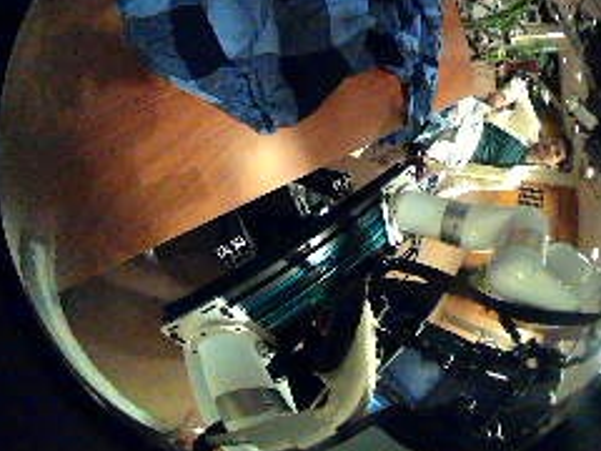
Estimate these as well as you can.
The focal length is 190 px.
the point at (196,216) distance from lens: 0.19 m
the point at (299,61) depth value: 0.15 m
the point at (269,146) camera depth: 0.19 m
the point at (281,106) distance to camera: 0.16 m
